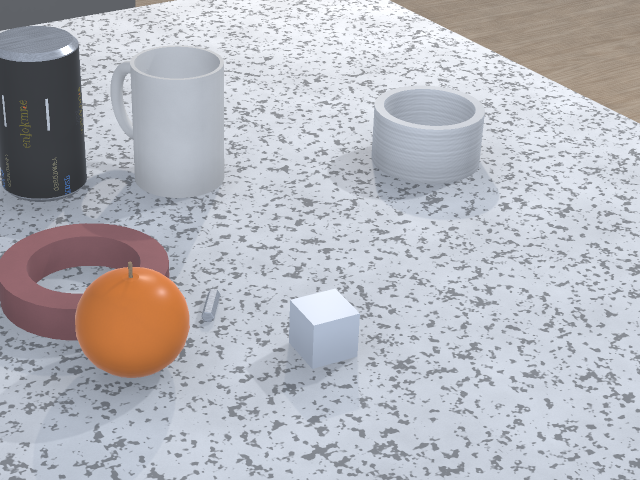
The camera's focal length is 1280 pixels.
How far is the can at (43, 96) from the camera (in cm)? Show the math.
True size ~ 13.3 cm
Edges: (43, 26), (43, 201)
Size in the image = 201 - 26 = 175 px
Depth = focal length * true size / size in the image = 1280 * 13.3 / 175 = 97.3 cm
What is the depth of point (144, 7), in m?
1.385
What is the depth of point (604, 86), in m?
2.912
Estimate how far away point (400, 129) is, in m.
1.024
